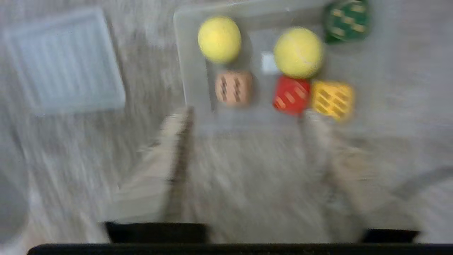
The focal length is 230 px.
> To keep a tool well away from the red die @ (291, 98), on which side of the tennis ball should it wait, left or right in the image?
left
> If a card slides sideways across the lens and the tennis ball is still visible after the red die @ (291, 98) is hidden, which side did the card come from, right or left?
right
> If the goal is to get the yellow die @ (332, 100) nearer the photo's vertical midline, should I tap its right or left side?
right
